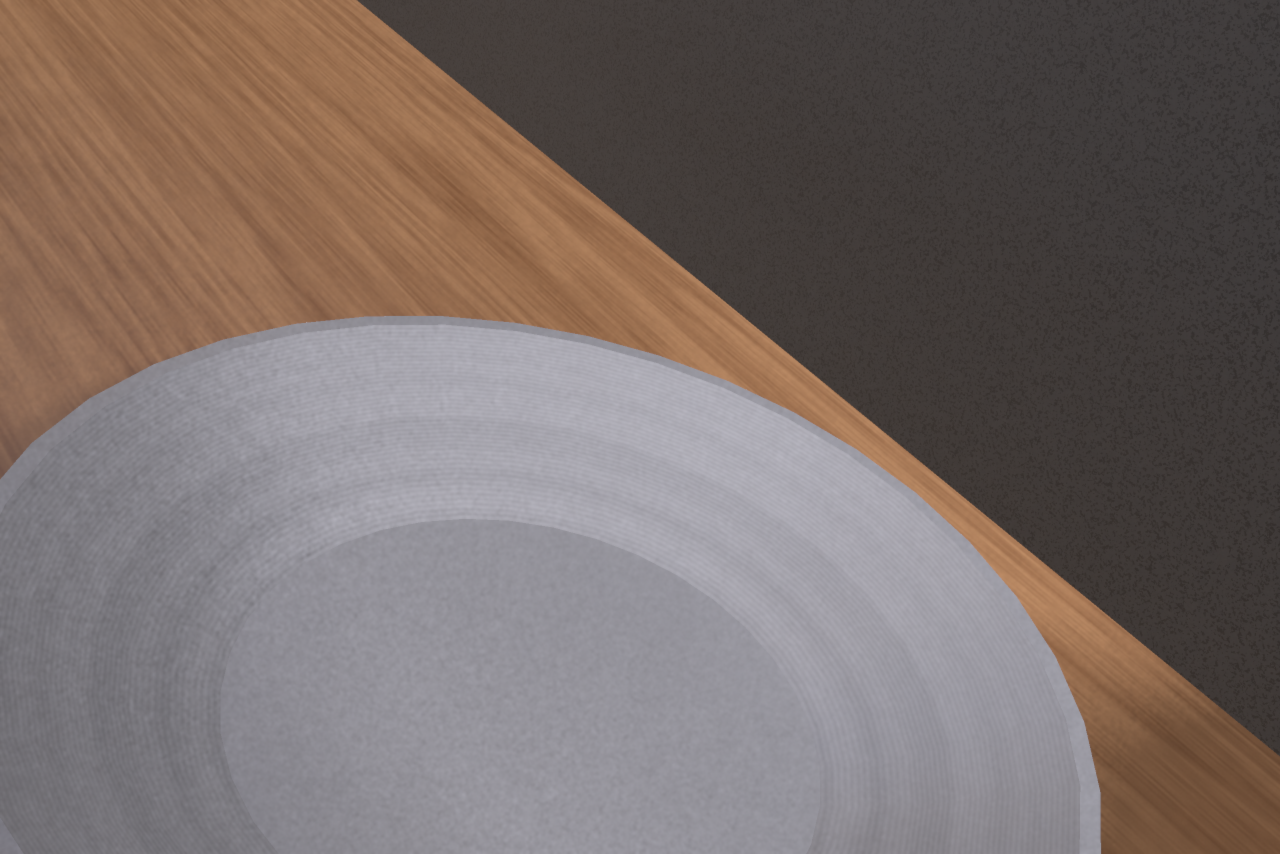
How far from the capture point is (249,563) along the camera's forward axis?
8.76 inches

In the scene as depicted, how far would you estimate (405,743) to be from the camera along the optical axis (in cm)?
20.3

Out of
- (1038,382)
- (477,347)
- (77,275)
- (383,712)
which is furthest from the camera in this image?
(1038,382)

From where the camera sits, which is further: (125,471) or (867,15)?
(867,15)

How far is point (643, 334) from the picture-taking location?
12.88 inches

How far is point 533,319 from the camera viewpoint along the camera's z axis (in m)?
0.320

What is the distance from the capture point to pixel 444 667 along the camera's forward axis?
0.714 feet

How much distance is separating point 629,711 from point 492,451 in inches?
2.36

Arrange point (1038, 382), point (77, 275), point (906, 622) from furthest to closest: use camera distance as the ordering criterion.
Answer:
point (1038, 382) > point (77, 275) > point (906, 622)

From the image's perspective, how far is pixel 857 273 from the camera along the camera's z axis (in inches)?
26.32

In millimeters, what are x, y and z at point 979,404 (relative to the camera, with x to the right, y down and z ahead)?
(151, -10, 627)

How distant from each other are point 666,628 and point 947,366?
42.5 cm

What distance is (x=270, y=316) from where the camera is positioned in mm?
294

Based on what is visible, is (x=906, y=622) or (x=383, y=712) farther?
(x=906, y=622)

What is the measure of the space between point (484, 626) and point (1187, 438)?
1.327 ft

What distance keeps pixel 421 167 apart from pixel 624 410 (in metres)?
0.135

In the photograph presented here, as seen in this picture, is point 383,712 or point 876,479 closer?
point 383,712

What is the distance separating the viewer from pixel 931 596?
0.786 ft

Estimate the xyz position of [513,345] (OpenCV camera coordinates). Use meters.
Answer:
(-0.024, -0.015, 0.266)

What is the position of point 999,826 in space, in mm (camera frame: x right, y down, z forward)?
(51, 57, 200)

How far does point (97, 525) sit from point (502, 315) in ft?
0.423

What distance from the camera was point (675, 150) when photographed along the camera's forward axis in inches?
29.61

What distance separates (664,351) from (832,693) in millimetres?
113
